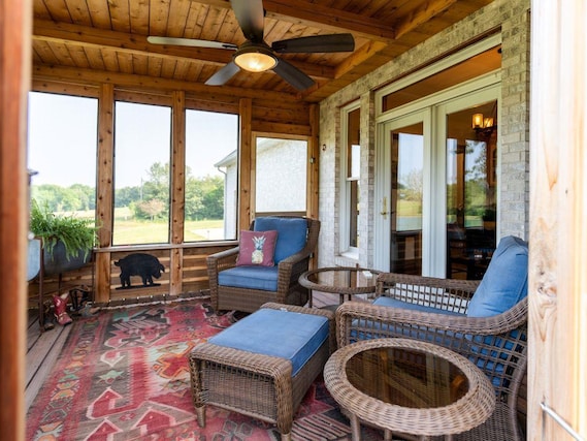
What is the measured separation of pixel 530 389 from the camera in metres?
0.72

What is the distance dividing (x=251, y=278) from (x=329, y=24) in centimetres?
242

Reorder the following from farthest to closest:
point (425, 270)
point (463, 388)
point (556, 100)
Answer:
1. point (425, 270)
2. point (463, 388)
3. point (556, 100)

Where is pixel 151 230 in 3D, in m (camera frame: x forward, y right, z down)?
(4.45, -1.87, 0.14)

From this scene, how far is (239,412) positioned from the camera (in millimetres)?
1667

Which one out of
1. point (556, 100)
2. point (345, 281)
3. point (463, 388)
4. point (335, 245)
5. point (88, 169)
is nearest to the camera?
point (556, 100)

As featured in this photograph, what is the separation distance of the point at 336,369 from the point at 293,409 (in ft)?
1.73

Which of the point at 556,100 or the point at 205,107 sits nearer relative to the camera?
the point at 556,100

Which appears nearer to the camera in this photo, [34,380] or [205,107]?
[34,380]

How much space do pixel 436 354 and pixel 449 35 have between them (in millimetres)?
2878

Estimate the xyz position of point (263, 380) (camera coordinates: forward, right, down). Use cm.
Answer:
(162, -14, 77)

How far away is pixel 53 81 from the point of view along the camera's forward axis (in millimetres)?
4027

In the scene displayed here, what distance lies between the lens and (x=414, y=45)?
3.36 metres

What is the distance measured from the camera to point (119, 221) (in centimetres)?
429

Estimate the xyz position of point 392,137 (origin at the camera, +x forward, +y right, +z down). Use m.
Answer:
(4.05, 1.21, -1.01)

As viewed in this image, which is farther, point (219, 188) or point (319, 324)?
point (219, 188)

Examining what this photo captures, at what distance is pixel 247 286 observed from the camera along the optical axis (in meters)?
3.27

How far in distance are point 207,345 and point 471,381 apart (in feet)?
4.05

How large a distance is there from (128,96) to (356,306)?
13.6 ft

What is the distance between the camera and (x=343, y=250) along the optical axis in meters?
4.91

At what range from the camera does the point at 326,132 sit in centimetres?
515

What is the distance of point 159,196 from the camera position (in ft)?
14.6

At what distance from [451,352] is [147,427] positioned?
5.10ft
